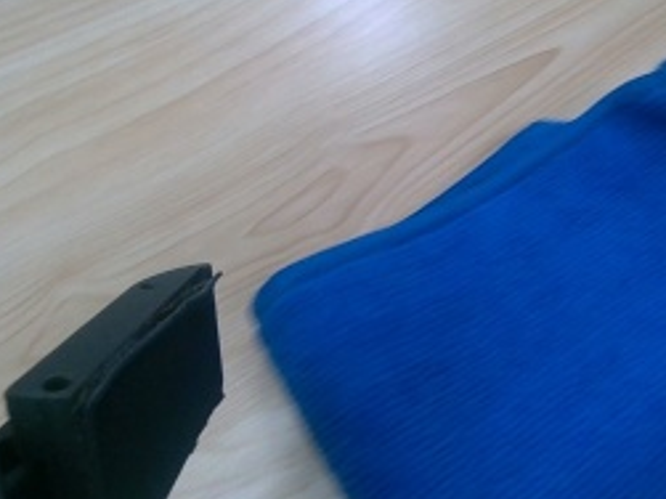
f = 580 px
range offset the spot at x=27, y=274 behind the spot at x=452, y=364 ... 3.0cm.
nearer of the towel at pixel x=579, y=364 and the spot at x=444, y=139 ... The towel at pixel x=579, y=364.
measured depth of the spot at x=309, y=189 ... 18.6cm.
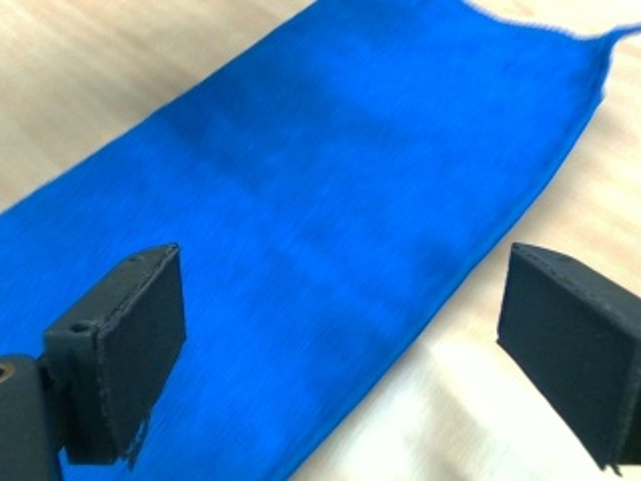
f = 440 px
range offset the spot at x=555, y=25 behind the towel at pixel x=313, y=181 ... 5.0cm.
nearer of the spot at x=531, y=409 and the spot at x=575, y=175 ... The spot at x=531, y=409.
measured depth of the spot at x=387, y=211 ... 17.0cm.
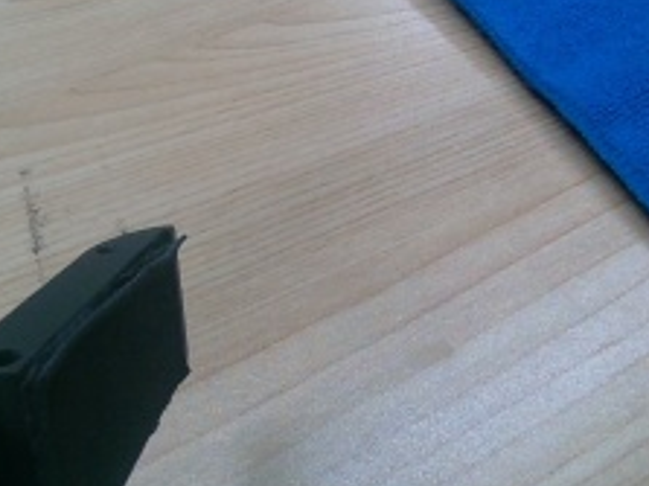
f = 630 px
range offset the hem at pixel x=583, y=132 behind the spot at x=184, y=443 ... 3.0cm.
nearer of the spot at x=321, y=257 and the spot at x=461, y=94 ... The spot at x=321, y=257.
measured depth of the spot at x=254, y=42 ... 20.0cm.
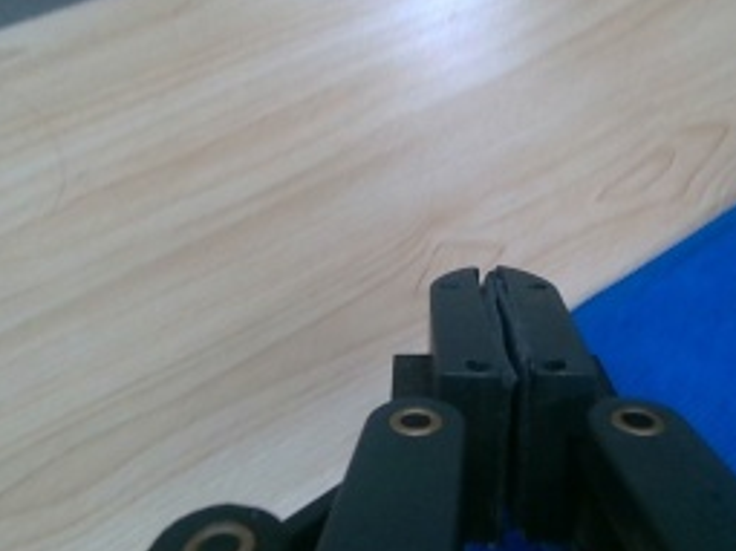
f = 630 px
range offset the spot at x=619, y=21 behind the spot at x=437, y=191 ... 4.1cm.
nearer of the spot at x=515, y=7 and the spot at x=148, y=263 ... The spot at x=148, y=263.
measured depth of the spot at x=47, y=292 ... 19.2cm.
